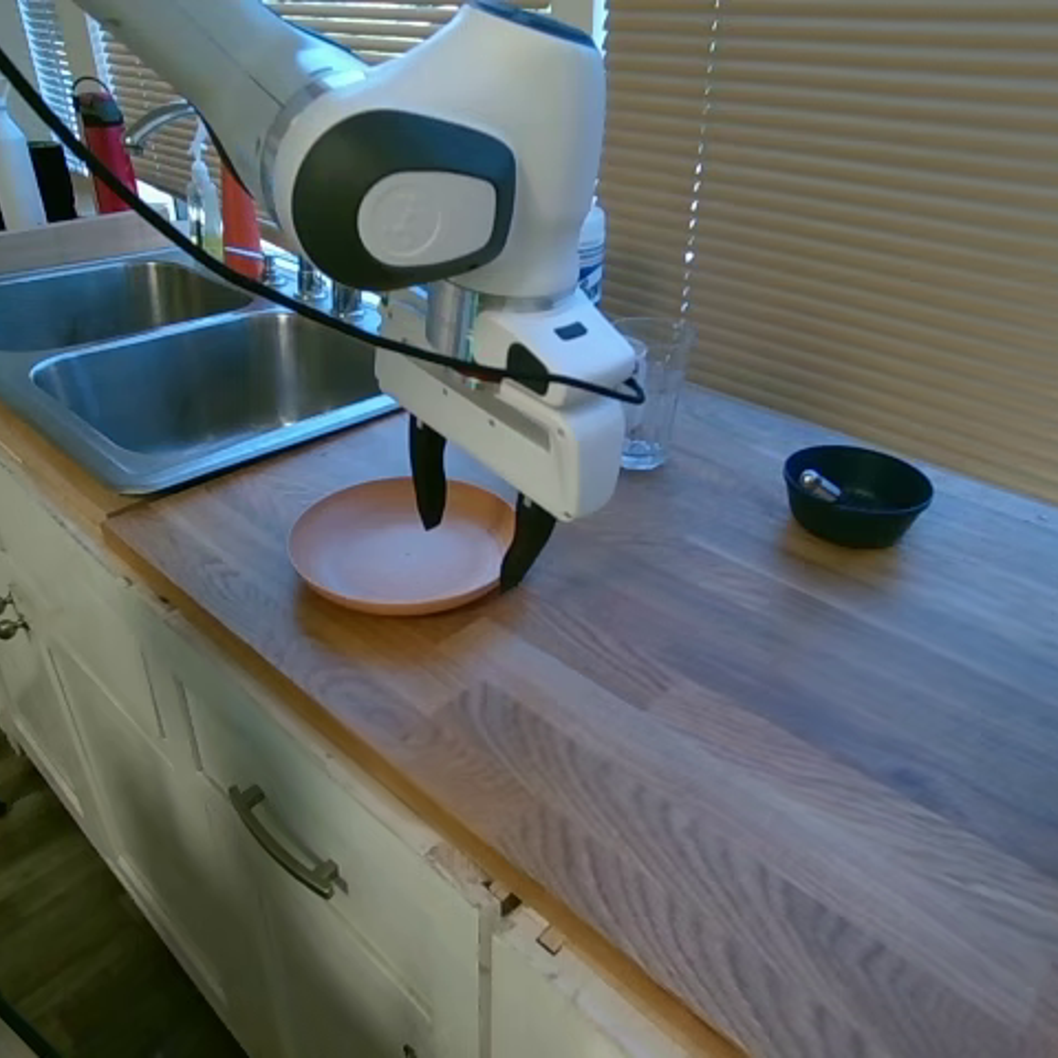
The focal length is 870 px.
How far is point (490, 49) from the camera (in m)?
0.397
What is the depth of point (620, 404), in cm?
49.5
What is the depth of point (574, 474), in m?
0.490
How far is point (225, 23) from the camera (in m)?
0.429
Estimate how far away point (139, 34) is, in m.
0.412
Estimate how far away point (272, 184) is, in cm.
41.1
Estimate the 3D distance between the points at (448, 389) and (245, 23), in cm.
22.5
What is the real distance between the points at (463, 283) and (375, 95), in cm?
11.4
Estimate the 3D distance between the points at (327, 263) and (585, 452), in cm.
17.0
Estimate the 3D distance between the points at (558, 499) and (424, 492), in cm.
15.0
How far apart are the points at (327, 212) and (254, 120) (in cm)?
8.4
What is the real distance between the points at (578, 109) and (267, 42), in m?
0.164
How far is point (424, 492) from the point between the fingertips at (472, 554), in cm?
5.7
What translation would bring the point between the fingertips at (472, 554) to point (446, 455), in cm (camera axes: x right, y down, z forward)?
-1.9, -7.1, -1.5
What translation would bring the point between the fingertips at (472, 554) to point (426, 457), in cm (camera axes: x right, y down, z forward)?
-3.2, -6.9, -2.0
